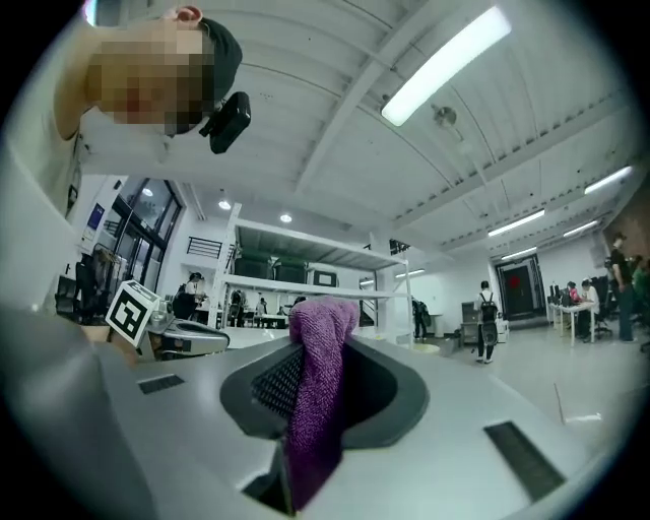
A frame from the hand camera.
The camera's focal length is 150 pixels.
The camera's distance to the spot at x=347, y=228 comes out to 5.96 m.
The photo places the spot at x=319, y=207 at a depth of 2.19 m.
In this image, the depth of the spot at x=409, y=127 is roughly 1.15 m.
